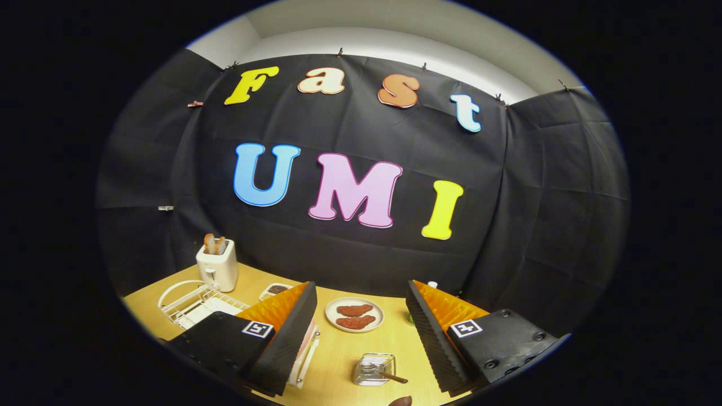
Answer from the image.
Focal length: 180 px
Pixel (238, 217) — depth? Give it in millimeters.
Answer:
Roughly 708mm.
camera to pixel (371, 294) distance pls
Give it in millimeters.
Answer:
About 792mm from the camera.
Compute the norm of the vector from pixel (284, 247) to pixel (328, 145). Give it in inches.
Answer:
About 21.0in.
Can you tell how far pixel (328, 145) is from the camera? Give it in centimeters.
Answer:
I'd say 70.7cm.
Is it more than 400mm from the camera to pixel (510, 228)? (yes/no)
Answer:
yes
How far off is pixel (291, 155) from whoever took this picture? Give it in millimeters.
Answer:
Pixel (291, 155) sits about 695mm away.
